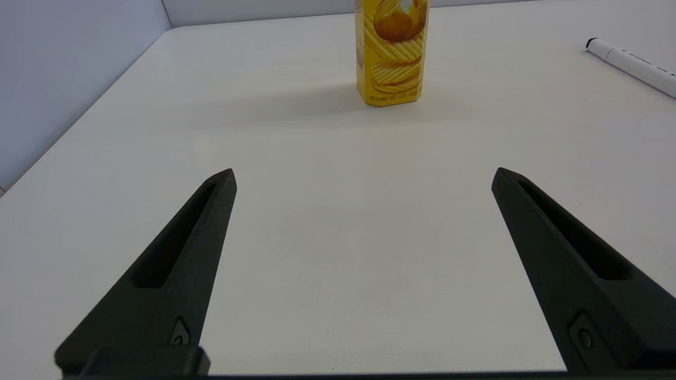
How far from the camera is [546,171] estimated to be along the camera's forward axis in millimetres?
260

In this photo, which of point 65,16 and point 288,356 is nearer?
point 288,356

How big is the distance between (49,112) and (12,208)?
12.5cm

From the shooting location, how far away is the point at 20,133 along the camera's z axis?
313 millimetres

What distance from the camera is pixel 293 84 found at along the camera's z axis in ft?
1.30

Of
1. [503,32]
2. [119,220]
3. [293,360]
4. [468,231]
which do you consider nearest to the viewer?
[293,360]

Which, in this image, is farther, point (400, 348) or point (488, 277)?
point (488, 277)

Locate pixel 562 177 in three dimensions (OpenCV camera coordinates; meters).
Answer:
(0.165, -0.013, 0.254)

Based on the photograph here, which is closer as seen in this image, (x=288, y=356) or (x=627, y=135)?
(x=288, y=356)

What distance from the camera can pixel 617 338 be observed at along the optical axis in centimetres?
6.6

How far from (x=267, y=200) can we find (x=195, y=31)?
452 mm

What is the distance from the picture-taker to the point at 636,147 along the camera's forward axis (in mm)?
274

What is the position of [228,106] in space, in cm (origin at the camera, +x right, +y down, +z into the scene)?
(-12.5, -9.6, 37.0)

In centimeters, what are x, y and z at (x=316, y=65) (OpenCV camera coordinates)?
(-3.4, -16.3, 43.0)

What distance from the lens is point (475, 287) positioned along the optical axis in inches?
7.61

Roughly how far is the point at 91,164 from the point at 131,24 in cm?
28.4

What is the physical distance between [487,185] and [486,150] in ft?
0.14

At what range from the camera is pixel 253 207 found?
0.831 feet

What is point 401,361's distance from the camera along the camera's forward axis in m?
0.17

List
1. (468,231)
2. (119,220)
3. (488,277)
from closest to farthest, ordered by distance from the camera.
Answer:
1. (488,277)
2. (468,231)
3. (119,220)

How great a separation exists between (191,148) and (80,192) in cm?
9.5

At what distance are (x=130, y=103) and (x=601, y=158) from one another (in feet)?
1.56

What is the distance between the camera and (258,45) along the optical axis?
0.50 meters
